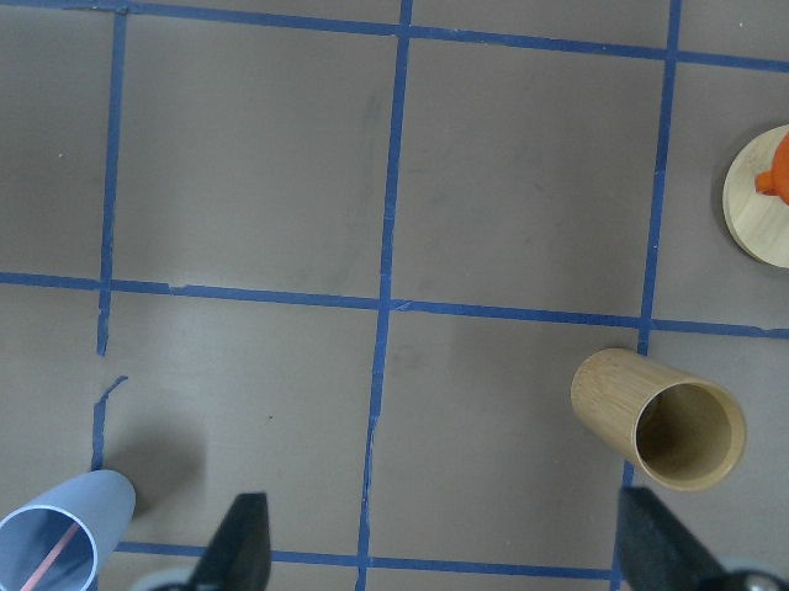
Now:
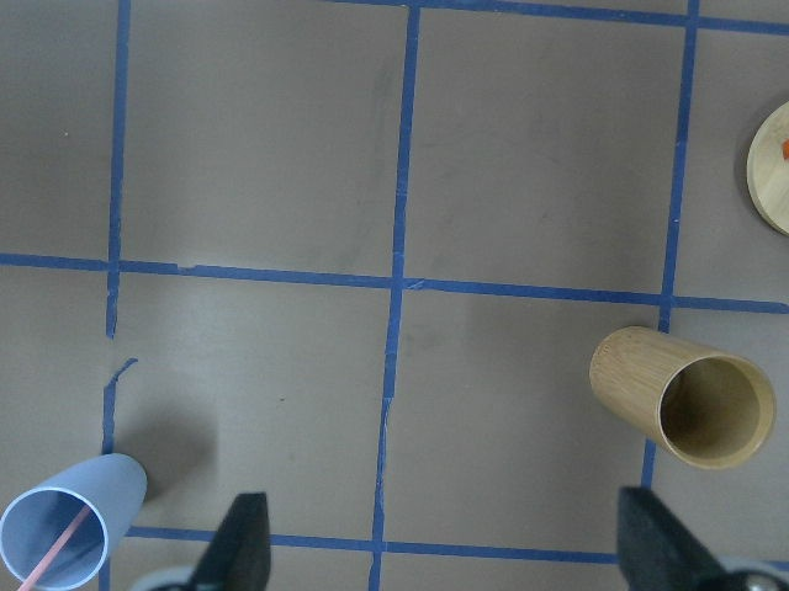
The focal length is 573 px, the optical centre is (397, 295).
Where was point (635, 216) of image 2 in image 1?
[615, 241]
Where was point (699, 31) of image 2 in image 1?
[678, 64]
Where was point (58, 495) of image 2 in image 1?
[47, 513]
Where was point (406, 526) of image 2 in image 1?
[391, 542]
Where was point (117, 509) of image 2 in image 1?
[106, 525]
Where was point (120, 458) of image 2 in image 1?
[109, 474]
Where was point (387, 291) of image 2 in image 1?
[375, 312]
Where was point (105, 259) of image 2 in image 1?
[97, 278]
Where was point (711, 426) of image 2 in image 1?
[686, 448]
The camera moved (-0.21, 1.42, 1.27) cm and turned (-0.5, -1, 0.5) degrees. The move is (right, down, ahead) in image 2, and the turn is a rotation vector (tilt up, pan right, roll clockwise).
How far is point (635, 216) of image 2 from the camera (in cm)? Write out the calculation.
Match in image 1: (615, 241)
Lens distortion: small
With the camera's turn undone = (615, 241) rotated by (0.5, 1, -0.5) degrees = (626, 234)
Disparity in y = 234 - 216 = 18 px
Pixels from centre = 234 - 295 = -61 px
Depth = (focal length × move down - pixels from centre × move ahead) / disparity = (573 × 1.42 - (-61) × 1.27) / 18 = (813.66 - (-77.47)) / 18 = 891.13 / 18 = 49.5 cm
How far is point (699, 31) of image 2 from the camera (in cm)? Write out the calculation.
Match in image 1: (678, 64)
Lens distortion: small
With the camera's turn undone = (678, 64) rotated by (0.5, 1, -0.5) degrees = (689, 54)
Disparity in y = 54 - 31 = 23 px
Pixels from centre = 54 - 295 = -241 px
Depth = (focal length × move down - pixels from centre × move ahead) / disparity = (573 × 1.42 - (-241) × 1.27) / 23 = (813.66 - (-306.07)) / 23 = 1119.73 / 23 = 48.7 cm
